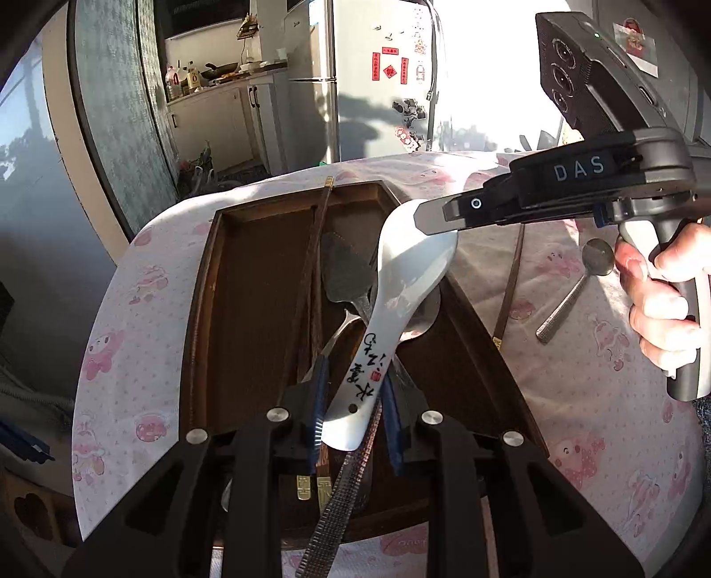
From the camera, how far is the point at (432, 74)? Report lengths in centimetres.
~67.0 cm.
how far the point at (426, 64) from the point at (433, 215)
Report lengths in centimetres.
~89.8 cm.
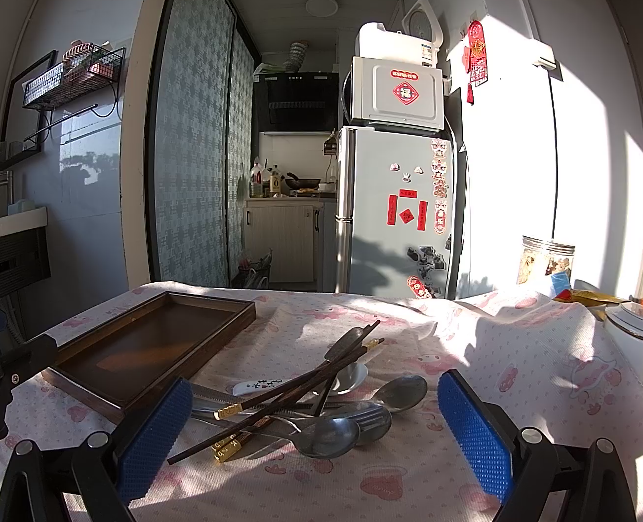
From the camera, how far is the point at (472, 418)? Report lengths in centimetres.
~7.6 cm.
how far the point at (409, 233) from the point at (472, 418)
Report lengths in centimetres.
~93.5 cm.
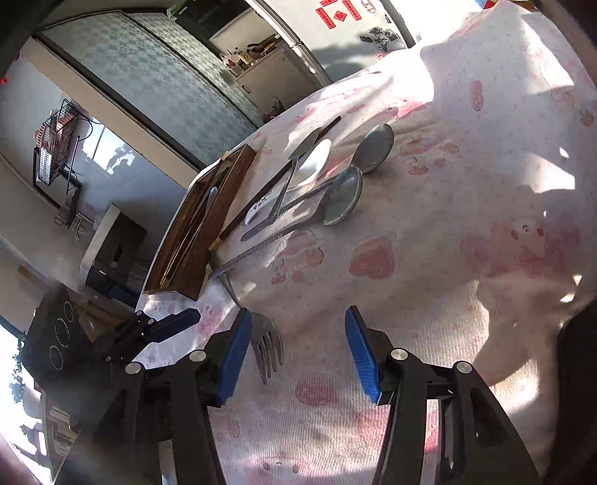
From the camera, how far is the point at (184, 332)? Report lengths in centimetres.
~23.1 cm.
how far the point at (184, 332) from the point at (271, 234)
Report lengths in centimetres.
~15.3 cm.
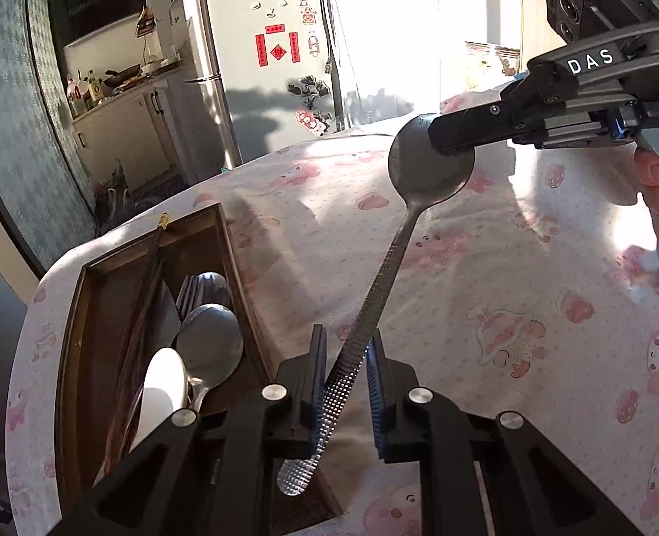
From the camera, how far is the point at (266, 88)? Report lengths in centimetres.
~73.4 cm.
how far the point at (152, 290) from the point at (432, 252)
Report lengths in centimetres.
~23.0 cm.
